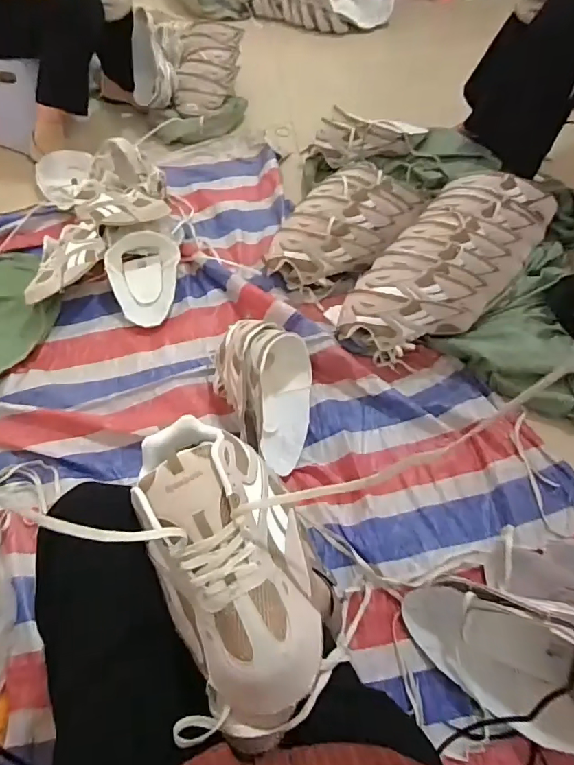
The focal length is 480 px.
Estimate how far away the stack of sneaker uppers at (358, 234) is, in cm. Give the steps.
Edge pixels: (287, 287), (396, 179)
True size ≈ 34.8 cm
Apparent size = √((396 - 287)² + (287 - 179)²) = 153 px
Distance from the camera = focal length · true size / apparent size = 480 · 34.8 / 153 = 109.2 cm
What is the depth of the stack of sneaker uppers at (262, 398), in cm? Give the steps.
Edge pixels: (274, 324), (268, 466)
True size ≈ 26.6 cm
Apparent size = √((274 - 268)² + (466 - 324)²) = 142 px
Distance from the camera = focal length · true size / apparent size = 480 · 26.6 / 142 = 89.9 cm
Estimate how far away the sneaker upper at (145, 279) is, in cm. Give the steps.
Edge pixels: (142, 229), (142, 328)
True size ≈ 22.6 cm
Apparent size = 328 - 229 = 99 px
Distance from the camera = focal length · true size / apparent size = 480 · 22.6 / 99 = 109.6 cm
